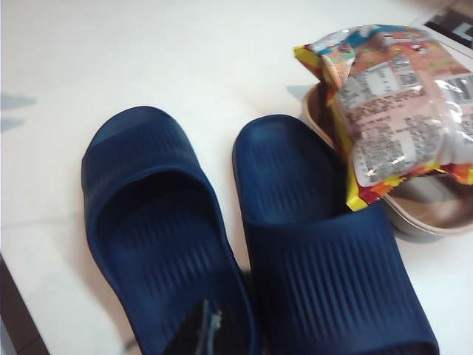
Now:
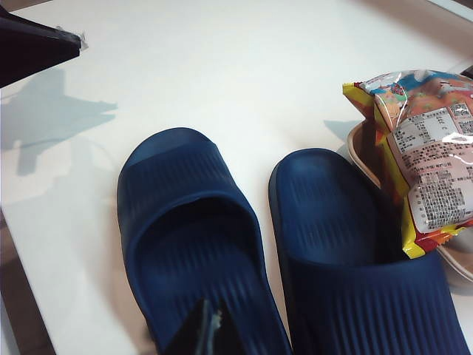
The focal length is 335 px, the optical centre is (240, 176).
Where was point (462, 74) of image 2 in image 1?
[424, 24]
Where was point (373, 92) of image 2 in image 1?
[321, 53]
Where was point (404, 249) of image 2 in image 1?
[347, 203]
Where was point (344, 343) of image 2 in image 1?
[295, 294]
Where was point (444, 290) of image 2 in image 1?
[389, 238]
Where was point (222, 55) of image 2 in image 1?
[182, 28]
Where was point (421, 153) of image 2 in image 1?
[363, 109]
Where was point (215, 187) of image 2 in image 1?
[168, 161]
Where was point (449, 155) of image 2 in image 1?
[389, 109]
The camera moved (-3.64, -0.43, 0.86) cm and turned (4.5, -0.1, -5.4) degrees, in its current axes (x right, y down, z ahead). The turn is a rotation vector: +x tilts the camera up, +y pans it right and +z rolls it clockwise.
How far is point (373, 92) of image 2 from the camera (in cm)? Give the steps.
In image 1: (321, 53)
Lens distortion: small
Without the rotation = (321, 53) rotated by (-4.5, 0.1, 5.4) degrees = (329, 90)
Parallax in x = 329 - 373 = -44 px
Pixels from centre = 329 - 240 = 89 px
Depth = (focal length * move right - pixels from centre * move ahead) / parallax = (335 * (-3.64) - 89 * 0.86) / (-44) = (-1219.4 - 76.54) / (-44) = -1295.94 / (-44) = 29.5 cm
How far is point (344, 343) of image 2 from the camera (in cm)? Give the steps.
In image 1: (295, 294)
Lens distortion: small
Without the rotation = (295, 294) rotated by (-4.5, 0.1, 5.4) degrees = (284, 329)
Parallax in x = 284 - 344 = -60 px
Pixels from centre = 284 - 240 = 44 px
Depth = (focal length * move right - pixels from centre * move ahead) / parallax = (335 * (-3.64) - 44 * 0.86) / (-60) = (-1219.4 - 37.84) / (-60) = -1257.24 / (-60) = 21.0 cm
